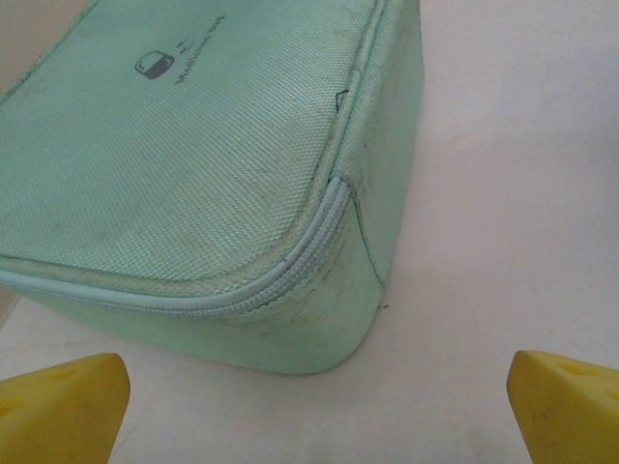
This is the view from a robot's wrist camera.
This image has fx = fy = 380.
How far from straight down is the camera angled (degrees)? Around 37 degrees
